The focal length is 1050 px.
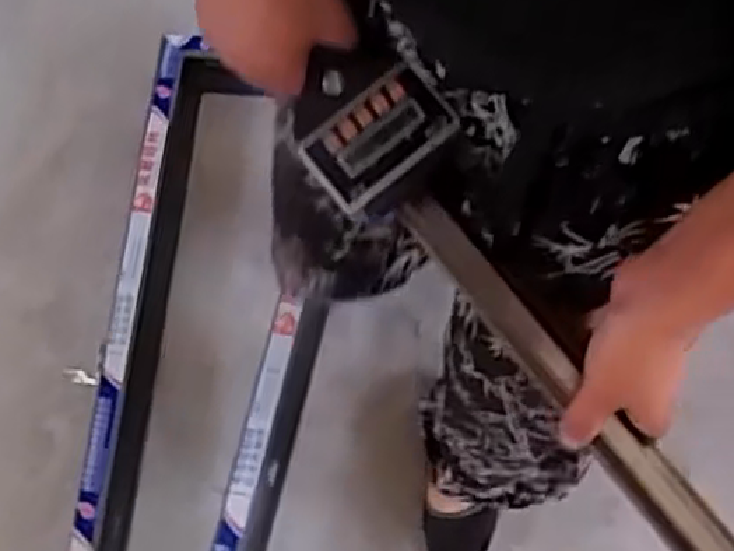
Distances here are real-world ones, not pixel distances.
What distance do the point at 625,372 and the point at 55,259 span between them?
44.26 inches

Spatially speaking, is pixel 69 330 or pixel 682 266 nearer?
pixel 682 266

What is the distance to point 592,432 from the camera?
0.624 metres

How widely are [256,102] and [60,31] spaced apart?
13.77 inches

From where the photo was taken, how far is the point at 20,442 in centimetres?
144.4

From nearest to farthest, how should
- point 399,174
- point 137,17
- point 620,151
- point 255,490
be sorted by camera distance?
point 620,151 → point 399,174 → point 255,490 → point 137,17

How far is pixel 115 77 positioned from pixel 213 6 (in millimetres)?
1043

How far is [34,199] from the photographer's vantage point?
1561mm

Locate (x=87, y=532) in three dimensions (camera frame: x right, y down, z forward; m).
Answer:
(-0.352, 0.323, 1.309)

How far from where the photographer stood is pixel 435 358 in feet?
4.753

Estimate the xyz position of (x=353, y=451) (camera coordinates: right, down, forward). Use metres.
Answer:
(-0.019, 0.240, 1.429)

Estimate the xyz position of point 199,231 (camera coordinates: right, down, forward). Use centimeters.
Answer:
(-24.3, -6.4, 150.8)

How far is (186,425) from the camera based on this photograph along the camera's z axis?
1418 millimetres

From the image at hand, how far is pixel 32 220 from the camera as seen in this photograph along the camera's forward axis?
1549 millimetres

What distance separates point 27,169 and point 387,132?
3.617ft

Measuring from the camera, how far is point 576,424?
0.627 meters

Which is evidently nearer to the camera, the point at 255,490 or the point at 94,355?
the point at 255,490

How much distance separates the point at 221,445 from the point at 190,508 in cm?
9.2

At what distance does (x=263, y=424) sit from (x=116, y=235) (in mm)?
413

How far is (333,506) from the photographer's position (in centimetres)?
140.7

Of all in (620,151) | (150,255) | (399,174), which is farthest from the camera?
(150,255)

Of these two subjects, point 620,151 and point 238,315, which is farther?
point 238,315

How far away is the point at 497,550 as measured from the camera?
4.483ft
